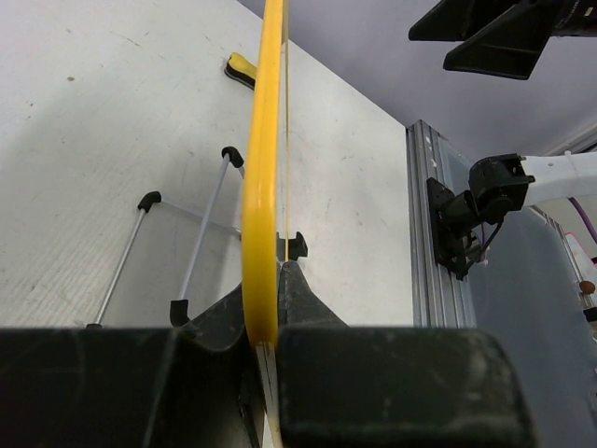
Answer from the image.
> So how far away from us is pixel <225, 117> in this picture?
47.3 centimetres.
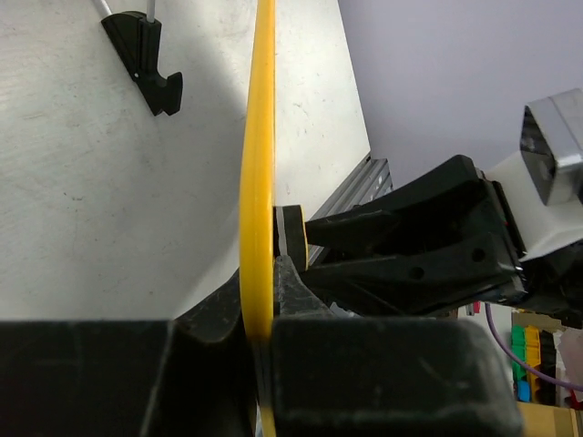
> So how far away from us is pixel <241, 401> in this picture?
7.5 centimetres.
